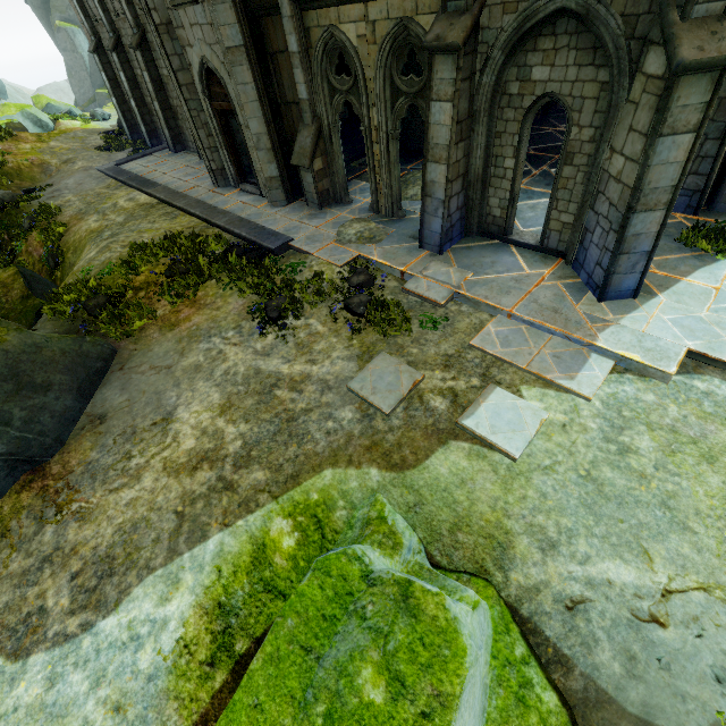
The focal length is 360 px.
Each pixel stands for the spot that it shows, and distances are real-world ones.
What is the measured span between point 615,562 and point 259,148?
42.4 feet

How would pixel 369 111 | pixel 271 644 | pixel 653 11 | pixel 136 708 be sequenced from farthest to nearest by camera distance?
pixel 369 111 > pixel 653 11 > pixel 136 708 > pixel 271 644

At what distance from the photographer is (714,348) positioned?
5.89 meters

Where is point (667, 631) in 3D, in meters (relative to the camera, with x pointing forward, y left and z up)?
(3.88, -3.26, -2.87)

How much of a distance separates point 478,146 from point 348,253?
3776 millimetres

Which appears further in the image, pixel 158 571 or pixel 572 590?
pixel 158 571

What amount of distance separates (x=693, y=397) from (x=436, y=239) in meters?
5.79

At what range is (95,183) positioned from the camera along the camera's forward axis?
17.7 meters

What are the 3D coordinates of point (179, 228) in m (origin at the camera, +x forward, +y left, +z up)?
(12.32, 6.22, 4.56)

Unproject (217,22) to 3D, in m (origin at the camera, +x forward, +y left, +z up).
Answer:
(9.26, 3.72, 8.69)

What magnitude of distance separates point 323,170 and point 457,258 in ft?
17.9

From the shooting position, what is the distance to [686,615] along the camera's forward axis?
3.93 metres

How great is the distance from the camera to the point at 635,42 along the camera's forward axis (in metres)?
5.27

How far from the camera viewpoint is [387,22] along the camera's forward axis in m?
7.53

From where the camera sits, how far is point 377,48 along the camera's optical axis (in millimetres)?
8000

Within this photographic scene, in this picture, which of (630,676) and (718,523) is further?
(718,523)

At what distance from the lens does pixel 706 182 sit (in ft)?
26.8

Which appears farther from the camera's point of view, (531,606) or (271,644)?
(531,606)

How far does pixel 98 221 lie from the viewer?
14.3m

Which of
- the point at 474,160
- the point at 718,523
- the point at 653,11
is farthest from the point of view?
the point at 474,160

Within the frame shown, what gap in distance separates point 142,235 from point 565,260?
12372 mm

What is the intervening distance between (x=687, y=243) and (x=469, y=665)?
9.30 metres

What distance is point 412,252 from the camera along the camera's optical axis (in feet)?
30.0
